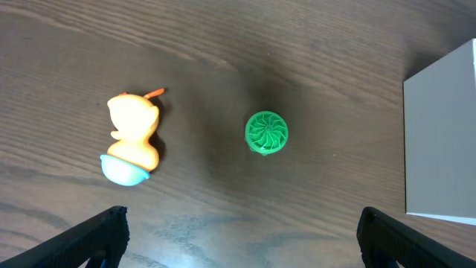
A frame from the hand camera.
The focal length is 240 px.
Prompt: Suppose the green round toy at pixel <266, 126> doesn't move. Would the gripper need to move left to come in line with it? Reply YES or NO.
Response: NO.

Prompt: Which way must the green round toy at pixel <266, 126> move to reach the yellow duck toy at pixel <129, 161>, left or right?
Response: left

Prompt: If the gripper travels 9 inches the way it's pointing, do its fingertips pass the point level with the yellow duck toy at pixel <129, 161>? Reply YES or NO.
Response: YES.

